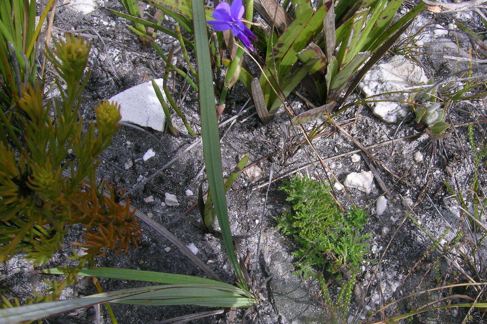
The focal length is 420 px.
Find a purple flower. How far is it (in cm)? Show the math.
Location: (233, 22)
Edges: (218, 5), (254, 49)
Size in pixels = √((254 - 218)² + (49 - 5)²) = 57 px
True size ≈ 3.9 cm
Distance = focal length × true size / size in pixels = 420 × 3.9 / 57 = 28.7 cm
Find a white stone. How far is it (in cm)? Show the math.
Location: (390, 83)
Edges: (374, 115), (445, 30)
Size in pixels = √((445 - 374)² + (115 - 30)²) = 111 px
True size ≈ 10.3 cm
Distance = focal length × true size / size in pixels = 420 × 10.3 / 111 = 39.0 cm
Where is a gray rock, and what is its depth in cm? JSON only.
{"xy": [290, 296], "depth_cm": 31.7}
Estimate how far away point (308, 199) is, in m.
0.321
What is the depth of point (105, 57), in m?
0.370
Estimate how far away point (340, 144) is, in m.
0.378
